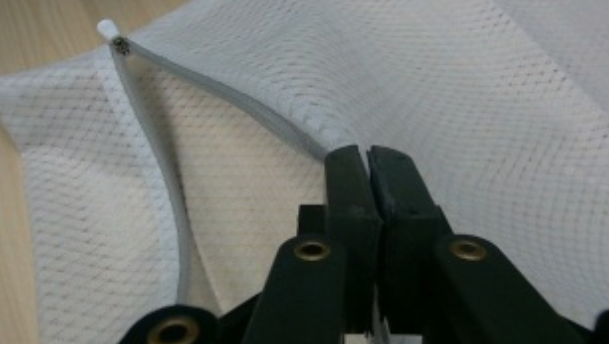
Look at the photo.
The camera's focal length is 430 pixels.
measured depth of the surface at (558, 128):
230 millimetres.
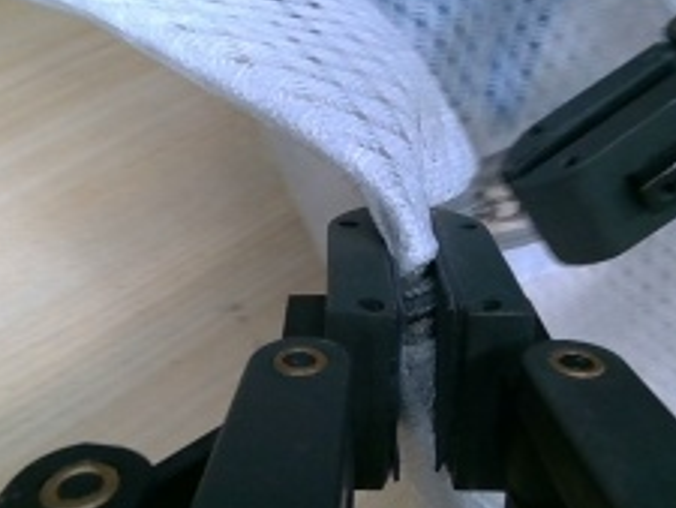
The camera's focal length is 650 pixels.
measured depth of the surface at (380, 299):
88 millimetres.
